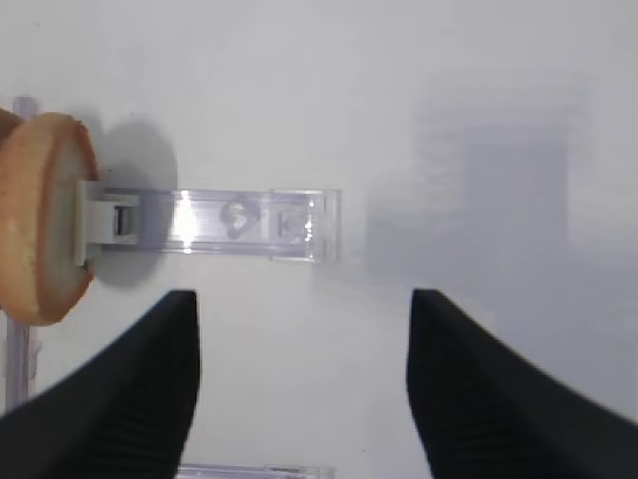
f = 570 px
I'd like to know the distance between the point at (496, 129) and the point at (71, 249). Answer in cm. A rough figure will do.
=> 22
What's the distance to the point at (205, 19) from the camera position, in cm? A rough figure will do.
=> 30
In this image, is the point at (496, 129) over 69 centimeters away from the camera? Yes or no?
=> no
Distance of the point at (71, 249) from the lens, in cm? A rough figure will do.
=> 25
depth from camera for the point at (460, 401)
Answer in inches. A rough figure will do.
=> 4
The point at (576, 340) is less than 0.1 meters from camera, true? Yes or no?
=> no
